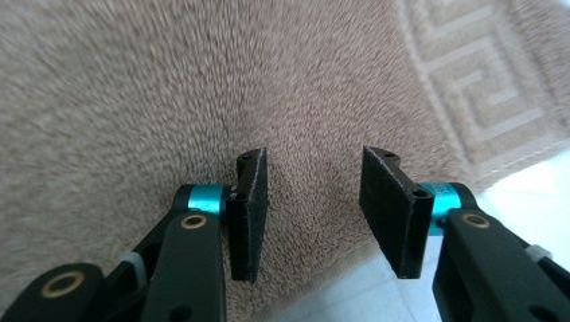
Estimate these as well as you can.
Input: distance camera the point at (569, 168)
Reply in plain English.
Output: The camera sees the point at (569, 168) at a depth of 154 millimetres.
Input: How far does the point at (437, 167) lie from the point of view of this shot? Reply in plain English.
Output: Looking through the camera, the point at (437, 167) is about 162 millimetres away.
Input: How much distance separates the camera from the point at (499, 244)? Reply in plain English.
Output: In this image, the depth of the point at (499, 244) is roughly 61 millimetres.
